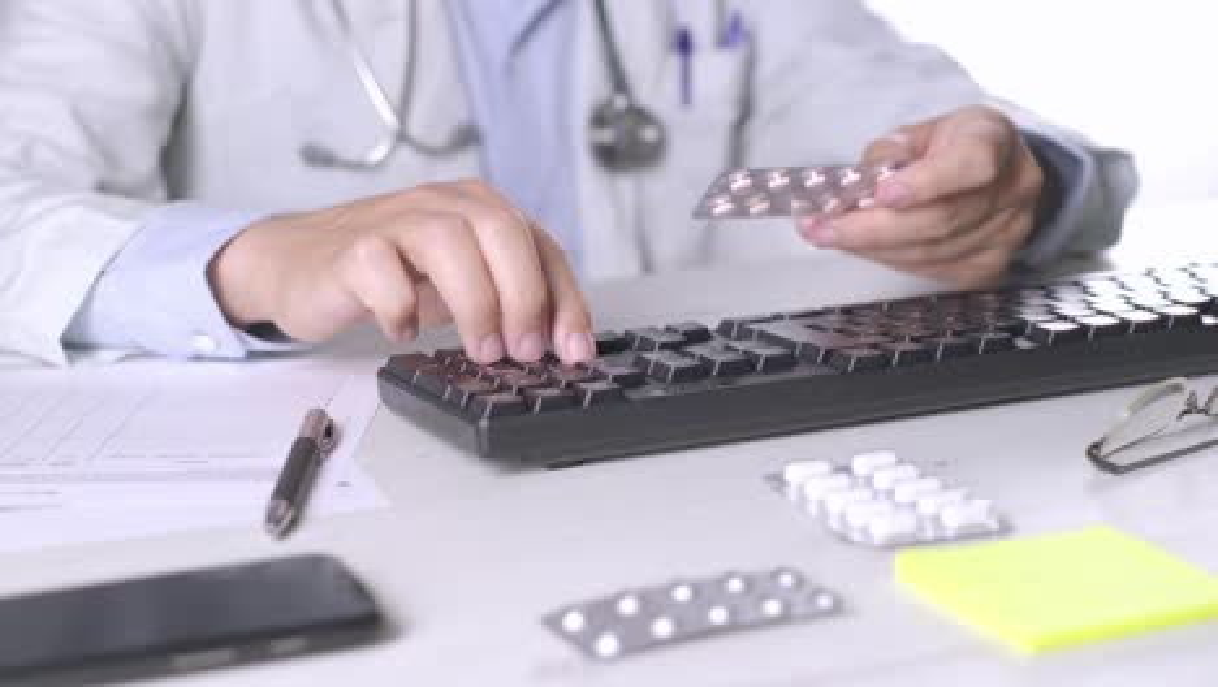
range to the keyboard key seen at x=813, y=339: 0.927 m.
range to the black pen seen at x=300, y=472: 0.846 m.
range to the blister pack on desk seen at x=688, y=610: 0.715 m.
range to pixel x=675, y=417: 0.871 m.
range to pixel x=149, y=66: 1.299 m.
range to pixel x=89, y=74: 1.261 m.
